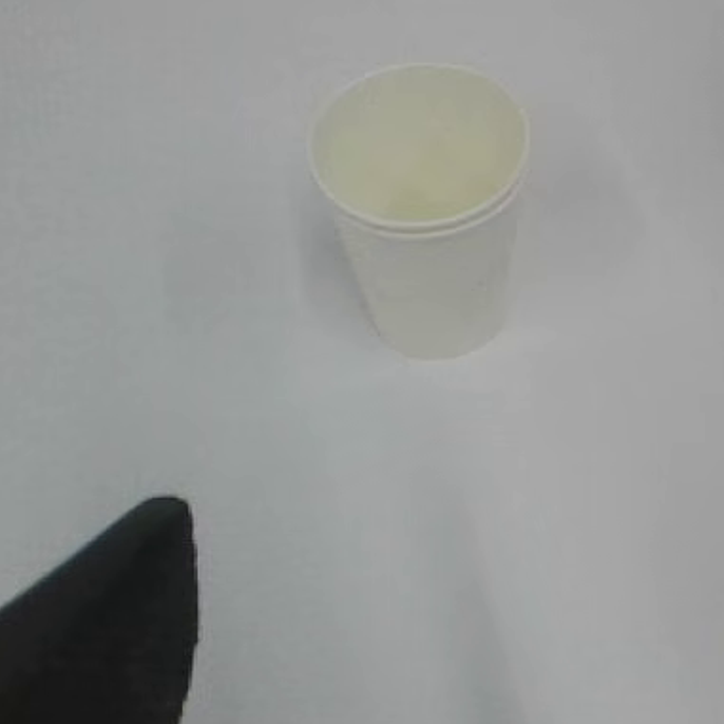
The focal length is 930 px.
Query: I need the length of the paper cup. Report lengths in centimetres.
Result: about 10.4 cm
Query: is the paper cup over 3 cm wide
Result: yes
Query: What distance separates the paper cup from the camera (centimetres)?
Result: about 33.4 cm
